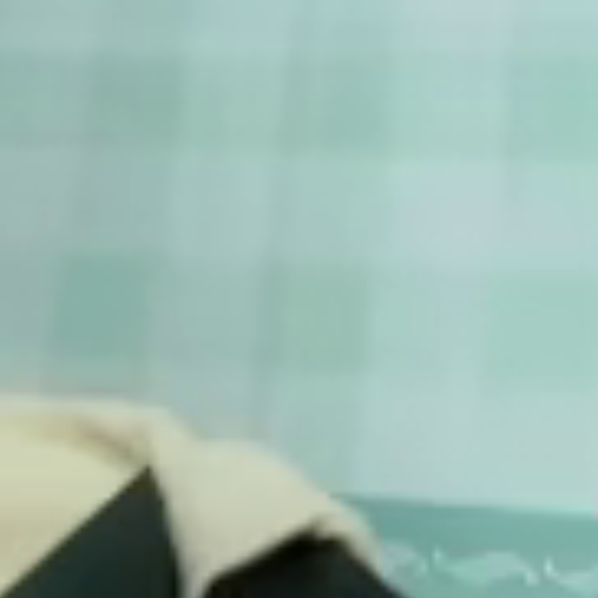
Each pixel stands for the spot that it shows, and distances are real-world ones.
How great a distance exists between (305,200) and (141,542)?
382 millimetres

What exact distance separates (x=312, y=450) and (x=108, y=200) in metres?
0.12

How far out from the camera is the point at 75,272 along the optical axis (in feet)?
1.81

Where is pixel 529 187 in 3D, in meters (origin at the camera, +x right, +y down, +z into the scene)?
(0.079, -0.039, 0.527)

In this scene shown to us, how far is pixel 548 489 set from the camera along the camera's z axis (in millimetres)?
501

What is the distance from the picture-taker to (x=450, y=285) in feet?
1.72

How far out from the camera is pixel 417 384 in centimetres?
51.8

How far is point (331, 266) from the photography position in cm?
53.3

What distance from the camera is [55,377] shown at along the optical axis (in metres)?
0.54

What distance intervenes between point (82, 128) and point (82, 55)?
0.099 feet

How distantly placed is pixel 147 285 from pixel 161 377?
3.4cm

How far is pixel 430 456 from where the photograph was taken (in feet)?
1.68

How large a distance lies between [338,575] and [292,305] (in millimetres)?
376

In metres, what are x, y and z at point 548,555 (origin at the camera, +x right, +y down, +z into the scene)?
(0.079, 0.082, 0.496)

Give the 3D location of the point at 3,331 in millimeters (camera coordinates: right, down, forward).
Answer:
(-109, 12, 550)

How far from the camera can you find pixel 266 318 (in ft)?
1.75

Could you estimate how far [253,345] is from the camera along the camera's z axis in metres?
0.53

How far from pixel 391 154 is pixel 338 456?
4.30 inches
